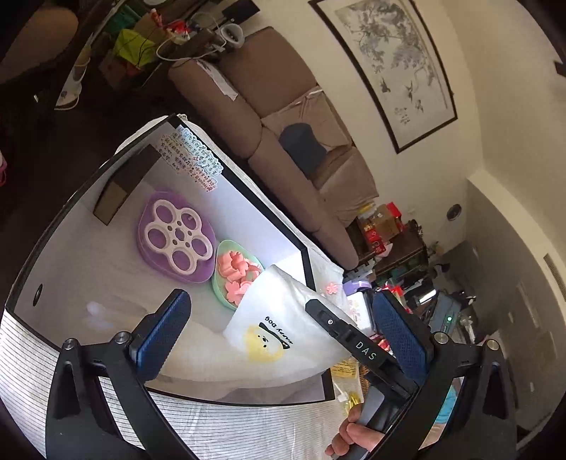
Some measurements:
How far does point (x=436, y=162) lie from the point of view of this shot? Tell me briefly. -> It's 2.04 meters away.
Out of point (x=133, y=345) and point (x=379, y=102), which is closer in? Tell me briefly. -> Pretty sure it's point (x=133, y=345).
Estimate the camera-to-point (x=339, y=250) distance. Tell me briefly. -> 1.58 meters.
